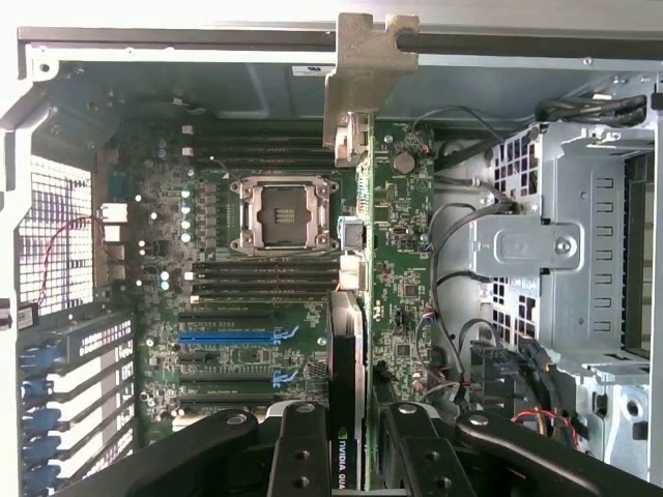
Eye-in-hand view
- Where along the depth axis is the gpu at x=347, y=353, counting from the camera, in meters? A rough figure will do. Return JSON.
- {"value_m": 0.13}
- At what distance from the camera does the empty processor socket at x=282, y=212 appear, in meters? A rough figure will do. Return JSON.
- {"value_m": 0.39}
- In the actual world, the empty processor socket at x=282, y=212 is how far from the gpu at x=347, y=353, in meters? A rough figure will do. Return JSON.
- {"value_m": 0.27}
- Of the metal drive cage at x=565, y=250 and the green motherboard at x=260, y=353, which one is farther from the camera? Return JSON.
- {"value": "green motherboard"}
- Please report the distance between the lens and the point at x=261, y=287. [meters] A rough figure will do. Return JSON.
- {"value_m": 0.39}
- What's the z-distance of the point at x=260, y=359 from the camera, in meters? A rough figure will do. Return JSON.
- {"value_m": 0.39}
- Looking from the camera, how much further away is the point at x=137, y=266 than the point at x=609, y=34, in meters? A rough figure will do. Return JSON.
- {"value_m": 0.12}
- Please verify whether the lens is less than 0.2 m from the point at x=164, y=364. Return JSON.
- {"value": false}
